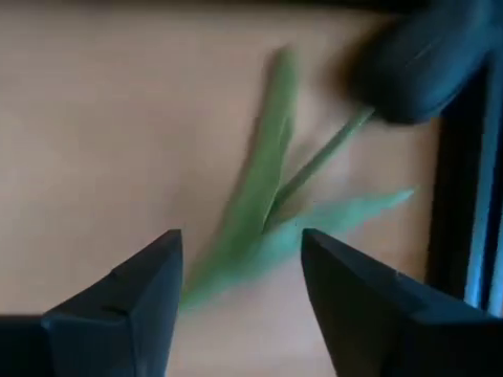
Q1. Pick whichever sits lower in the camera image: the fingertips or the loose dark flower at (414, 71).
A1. the fingertips

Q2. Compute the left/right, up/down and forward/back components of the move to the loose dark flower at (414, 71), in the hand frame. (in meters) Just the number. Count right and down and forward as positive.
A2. +0.061, -0.052, +0.030

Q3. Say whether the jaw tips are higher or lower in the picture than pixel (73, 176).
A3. lower

